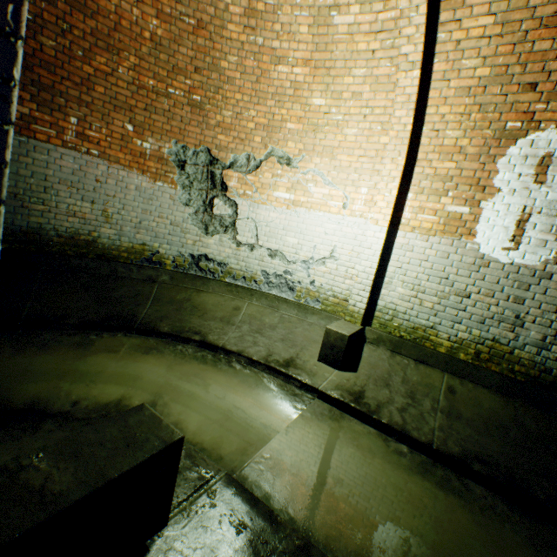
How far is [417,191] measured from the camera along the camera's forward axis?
13.3 feet

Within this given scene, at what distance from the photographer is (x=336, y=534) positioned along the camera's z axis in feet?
5.96

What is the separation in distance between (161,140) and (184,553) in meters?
5.28

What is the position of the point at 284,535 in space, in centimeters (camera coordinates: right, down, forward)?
(3, 149, 161)

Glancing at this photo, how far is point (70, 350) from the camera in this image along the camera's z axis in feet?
10.5

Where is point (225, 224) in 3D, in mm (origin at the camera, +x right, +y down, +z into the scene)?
(-989, -1005, 5230)

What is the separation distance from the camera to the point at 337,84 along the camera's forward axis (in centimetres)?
403

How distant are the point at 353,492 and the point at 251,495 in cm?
88

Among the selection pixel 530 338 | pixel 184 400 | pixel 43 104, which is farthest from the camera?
pixel 43 104

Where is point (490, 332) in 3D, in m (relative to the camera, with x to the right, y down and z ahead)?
(2.80, 0.72, 3.68)

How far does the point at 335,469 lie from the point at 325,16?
5.02 meters

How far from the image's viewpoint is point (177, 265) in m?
5.32

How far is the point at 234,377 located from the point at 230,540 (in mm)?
1941

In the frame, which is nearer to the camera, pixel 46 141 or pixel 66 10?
pixel 66 10

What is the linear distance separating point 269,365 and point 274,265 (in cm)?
203

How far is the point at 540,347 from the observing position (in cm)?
343

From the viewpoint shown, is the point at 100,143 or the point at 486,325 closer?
the point at 486,325

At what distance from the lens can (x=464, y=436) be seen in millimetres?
2996

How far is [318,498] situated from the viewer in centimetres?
205

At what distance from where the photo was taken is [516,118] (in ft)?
10.7

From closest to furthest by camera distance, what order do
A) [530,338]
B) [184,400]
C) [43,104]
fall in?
1. [184,400]
2. [530,338]
3. [43,104]

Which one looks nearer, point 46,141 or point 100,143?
point 46,141

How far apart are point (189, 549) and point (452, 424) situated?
118 inches
